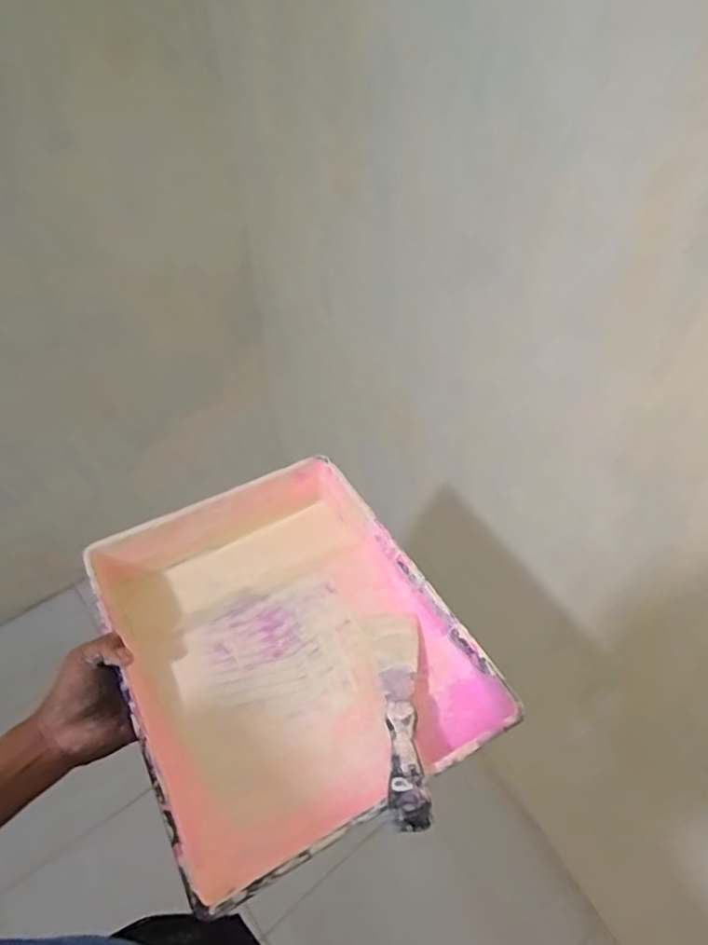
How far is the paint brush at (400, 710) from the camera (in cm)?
46.4
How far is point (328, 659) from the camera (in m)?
0.493
